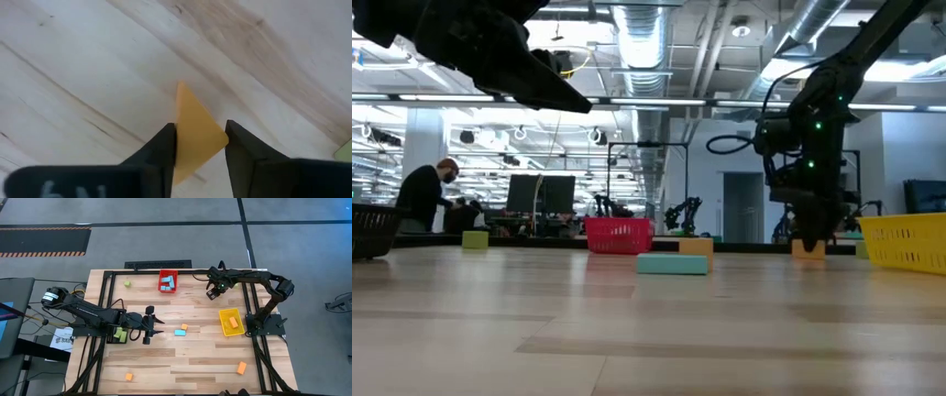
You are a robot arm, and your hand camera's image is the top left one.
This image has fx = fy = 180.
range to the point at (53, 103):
4.4 in.
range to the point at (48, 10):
4.1 in.
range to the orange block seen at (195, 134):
3.7 in.
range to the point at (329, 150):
5.1 in.
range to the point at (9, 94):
4.4 in.
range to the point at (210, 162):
5.0 in.
